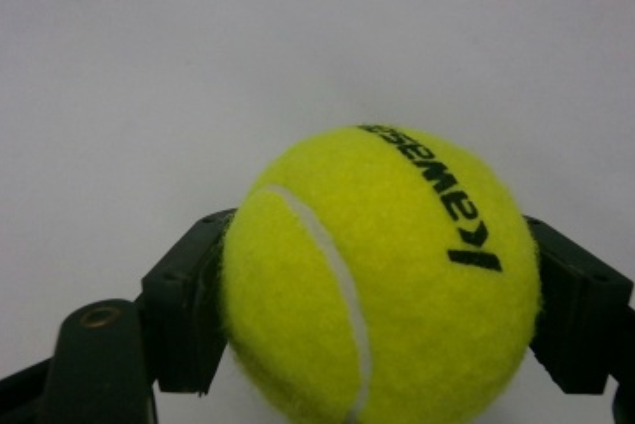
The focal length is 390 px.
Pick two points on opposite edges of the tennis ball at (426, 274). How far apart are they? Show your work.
Physical size: about 5.7 cm
Endpoints: (223, 274), (537, 274)
Apparent size = 537 - 223 = 314 px
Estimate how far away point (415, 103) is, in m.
0.16
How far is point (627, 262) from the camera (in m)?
0.14
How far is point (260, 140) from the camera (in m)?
0.16
